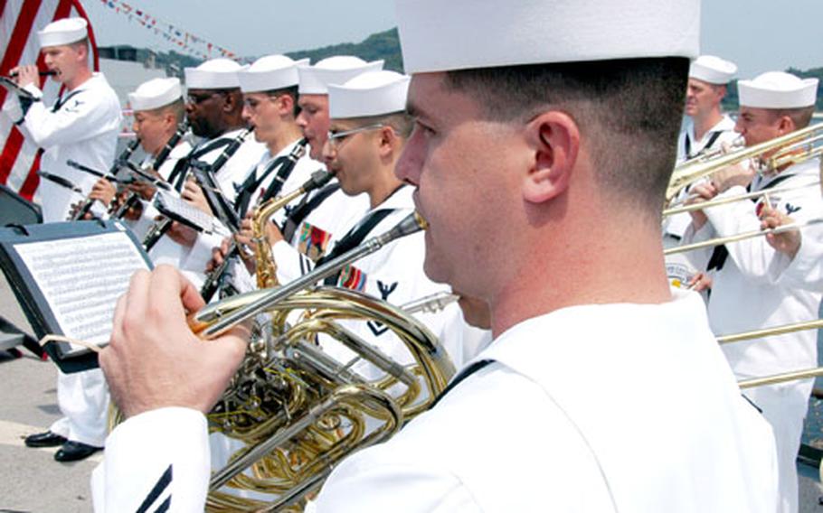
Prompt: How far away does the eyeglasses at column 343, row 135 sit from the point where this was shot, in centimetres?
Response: 406.4 centimetres

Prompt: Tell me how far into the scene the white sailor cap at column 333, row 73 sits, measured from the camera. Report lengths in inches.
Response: 192.0 inches

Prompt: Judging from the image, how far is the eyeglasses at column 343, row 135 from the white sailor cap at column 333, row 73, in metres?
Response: 0.864 metres

